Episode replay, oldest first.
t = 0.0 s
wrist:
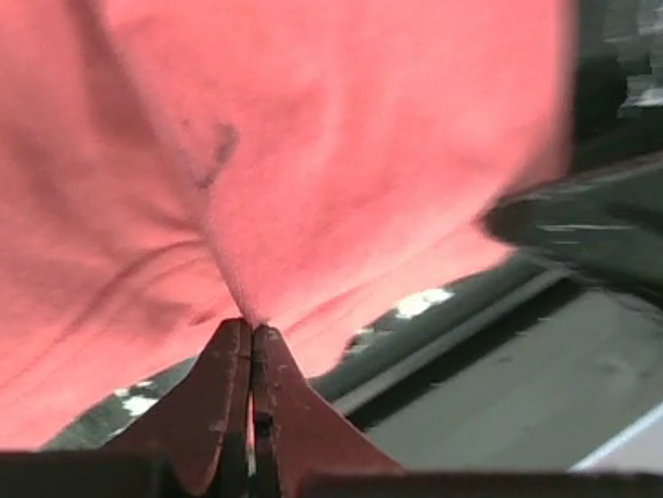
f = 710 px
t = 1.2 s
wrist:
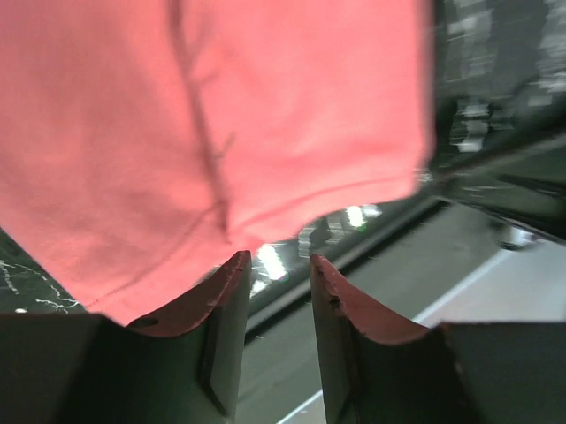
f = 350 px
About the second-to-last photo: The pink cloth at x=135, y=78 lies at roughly 16.2 centimetres from the camera.
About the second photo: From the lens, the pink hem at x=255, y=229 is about 20.1 centimetres away.
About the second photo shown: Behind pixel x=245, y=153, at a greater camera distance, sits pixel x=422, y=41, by 3.7 centimetres.
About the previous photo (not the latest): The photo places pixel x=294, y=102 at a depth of 18.7 centimetres.
